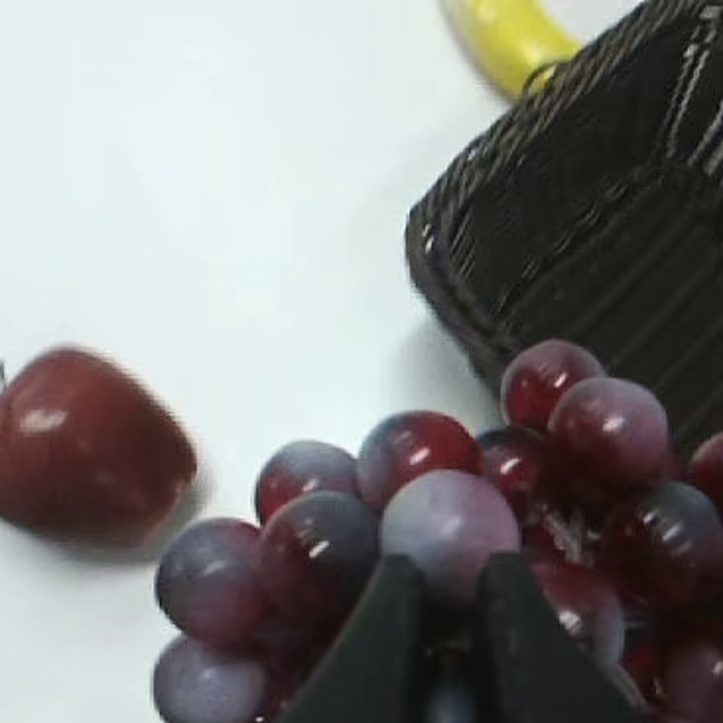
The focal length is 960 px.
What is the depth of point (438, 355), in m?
0.44
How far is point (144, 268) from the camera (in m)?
0.45
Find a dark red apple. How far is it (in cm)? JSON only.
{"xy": [75, 458], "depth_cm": 35.6}
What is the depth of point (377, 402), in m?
0.44
